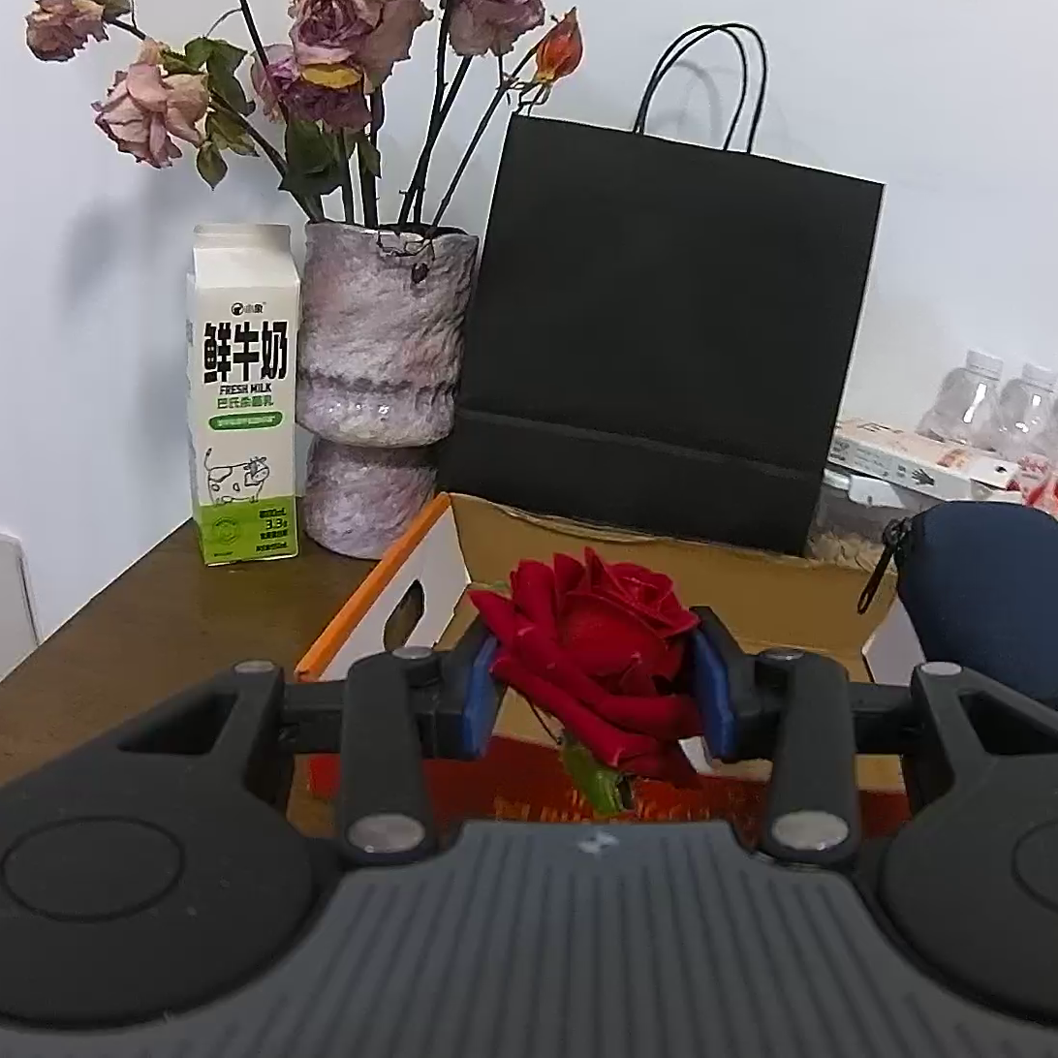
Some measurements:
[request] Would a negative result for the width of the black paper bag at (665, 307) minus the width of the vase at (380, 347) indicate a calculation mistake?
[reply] Yes.
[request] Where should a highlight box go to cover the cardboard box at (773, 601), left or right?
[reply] Right.
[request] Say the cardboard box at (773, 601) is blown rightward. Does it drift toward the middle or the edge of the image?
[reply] The edge.
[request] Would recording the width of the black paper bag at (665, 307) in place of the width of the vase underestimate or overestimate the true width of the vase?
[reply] Overestimate.
